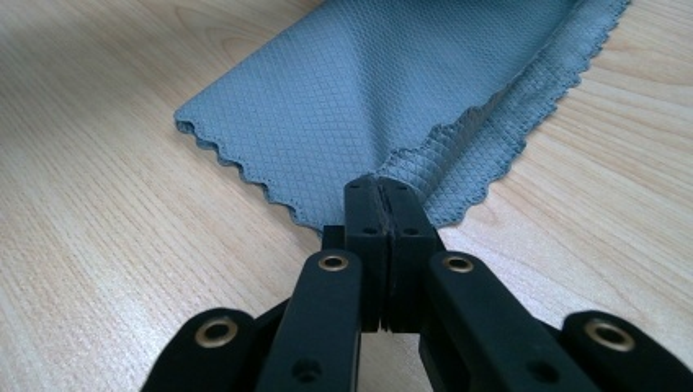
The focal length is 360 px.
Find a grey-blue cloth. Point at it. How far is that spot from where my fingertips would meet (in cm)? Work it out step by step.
Where the fingertips would meet: pixel (374, 216), depth: about 11.2 cm
Grey-blue cloth: pixel (402, 89), depth: about 15.0 cm
Forward = object depth - fingertip depth = 15.0 - 11.2 = 3.8 cm
Right of the fingertips: about 1.5 cm
Down from the fingertips: about -5.2 cm
Straight-line distance = sqrt(forward^2 + right^2 + down^2) = sqrt(3.8^2 + 1.5^2 + (-5.2)^2) = 6.6 cm
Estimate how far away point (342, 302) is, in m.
0.060
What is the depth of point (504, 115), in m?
0.147
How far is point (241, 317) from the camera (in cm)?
6.1
